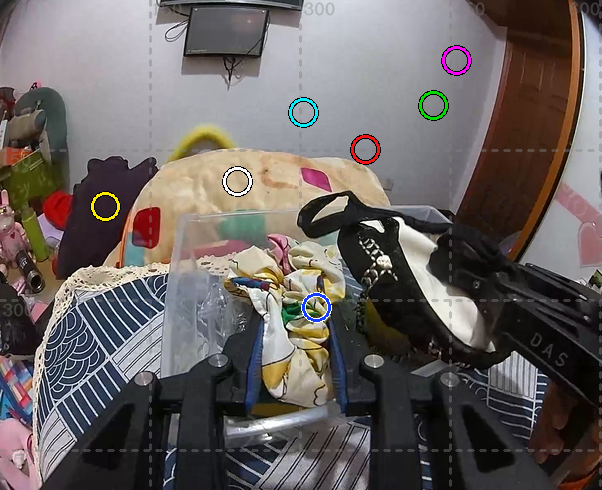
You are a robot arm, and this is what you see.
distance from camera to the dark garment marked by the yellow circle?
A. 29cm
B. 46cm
B.
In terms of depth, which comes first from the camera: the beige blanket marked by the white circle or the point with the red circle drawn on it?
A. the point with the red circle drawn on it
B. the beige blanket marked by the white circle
B.
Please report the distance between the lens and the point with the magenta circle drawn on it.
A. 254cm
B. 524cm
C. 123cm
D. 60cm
C.
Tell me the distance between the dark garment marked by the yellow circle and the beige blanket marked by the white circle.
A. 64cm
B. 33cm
B.
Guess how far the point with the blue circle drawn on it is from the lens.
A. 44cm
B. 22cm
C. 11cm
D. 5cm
C.
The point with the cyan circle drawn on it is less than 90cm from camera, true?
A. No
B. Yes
A.
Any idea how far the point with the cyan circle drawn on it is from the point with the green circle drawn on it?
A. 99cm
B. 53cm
A.
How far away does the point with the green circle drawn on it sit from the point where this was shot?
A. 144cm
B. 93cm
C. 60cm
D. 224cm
A.
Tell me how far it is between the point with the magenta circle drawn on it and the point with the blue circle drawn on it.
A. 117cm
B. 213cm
B.
